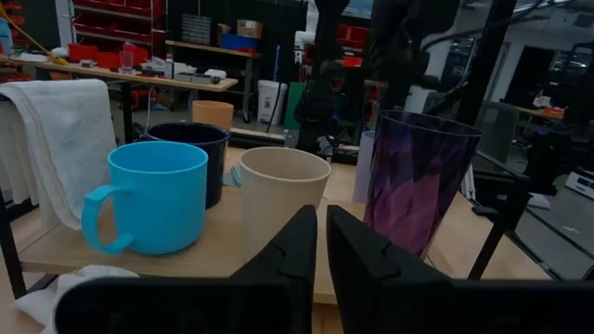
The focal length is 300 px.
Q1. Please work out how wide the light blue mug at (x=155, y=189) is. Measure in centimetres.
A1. 9.9

